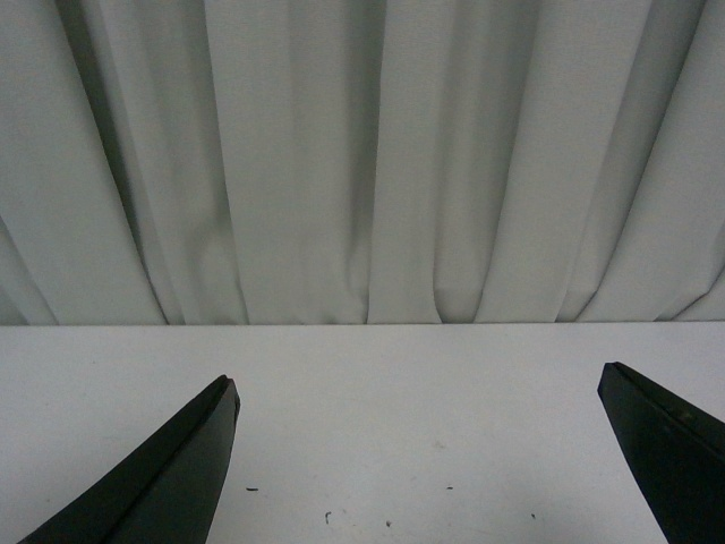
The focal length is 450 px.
[INFO] Distance (the surface at (207, 66), the surface at (273, 444)): 32.6 centimetres.
[INFO] less depth (the surface at (370, 206) vs the surface at (207, 66)): The surface at (207, 66).
[INFO] farther target (the surface at (209, 215), the surface at (273, 444)): The surface at (209, 215).
[INFO] distance camera to the surface at (56, 427): 40.8 centimetres.
[INFO] the surface at (372, 77) distance from lens: 38.0 centimetres.
